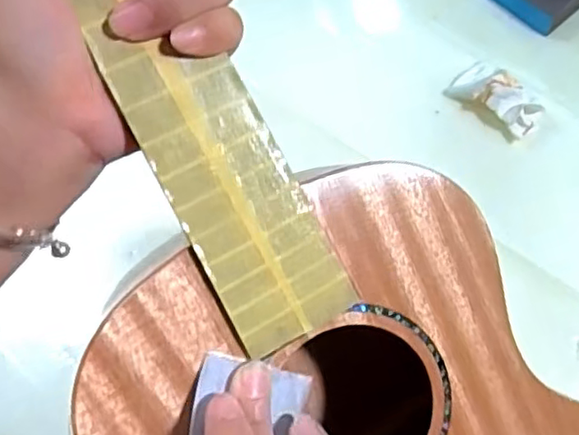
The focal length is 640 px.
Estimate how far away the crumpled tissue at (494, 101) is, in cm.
50.1
